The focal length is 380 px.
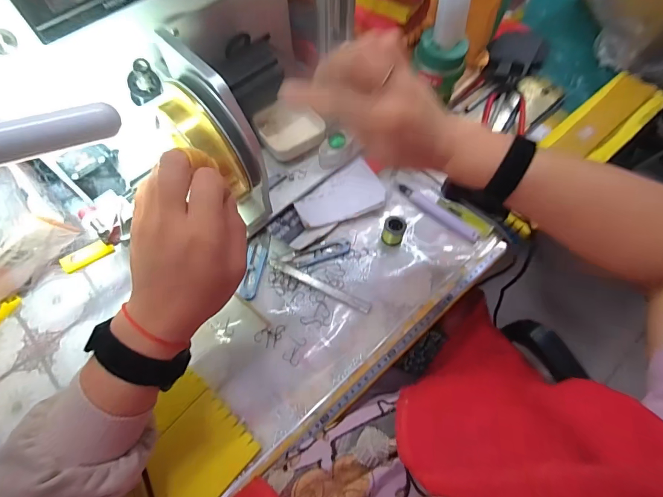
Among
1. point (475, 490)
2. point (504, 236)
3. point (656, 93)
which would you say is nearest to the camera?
point (475, 490)

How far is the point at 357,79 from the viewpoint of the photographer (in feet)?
0.917

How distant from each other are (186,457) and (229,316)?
0.475 feet

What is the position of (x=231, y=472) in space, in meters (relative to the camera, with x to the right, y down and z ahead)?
(-0.095, 0.215, 0.365)

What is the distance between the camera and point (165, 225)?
250 millimetres

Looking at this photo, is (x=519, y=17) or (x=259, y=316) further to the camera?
(x=519, y=17)

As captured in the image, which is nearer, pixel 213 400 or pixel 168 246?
pixel 168 246

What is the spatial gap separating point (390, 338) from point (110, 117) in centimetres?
33.6

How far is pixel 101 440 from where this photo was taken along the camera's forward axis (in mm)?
289

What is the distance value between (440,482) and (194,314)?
0.198 meters

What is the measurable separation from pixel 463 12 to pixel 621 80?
1.096 feet

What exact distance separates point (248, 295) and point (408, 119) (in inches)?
10.51

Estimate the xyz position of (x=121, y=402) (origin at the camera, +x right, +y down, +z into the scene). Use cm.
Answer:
(-15.2, 11.1, 27.5)

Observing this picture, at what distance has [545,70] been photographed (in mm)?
616

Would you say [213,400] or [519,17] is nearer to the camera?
[213,400]

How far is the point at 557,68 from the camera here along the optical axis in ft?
2.036

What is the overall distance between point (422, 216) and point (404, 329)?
0.507 ft

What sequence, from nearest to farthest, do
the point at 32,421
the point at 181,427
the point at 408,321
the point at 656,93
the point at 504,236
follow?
the point at 32,421 → the point at 181,427 → the point at 408,321 → the point at 504,236 → the point at 656,93

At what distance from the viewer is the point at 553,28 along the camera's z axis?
67.1 cm

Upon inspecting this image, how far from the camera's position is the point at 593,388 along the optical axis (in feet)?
0.825

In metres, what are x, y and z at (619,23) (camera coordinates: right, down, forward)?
(0.466, -0.363, 0.615)

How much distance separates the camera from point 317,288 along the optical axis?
459 mm

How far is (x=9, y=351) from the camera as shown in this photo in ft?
1.410
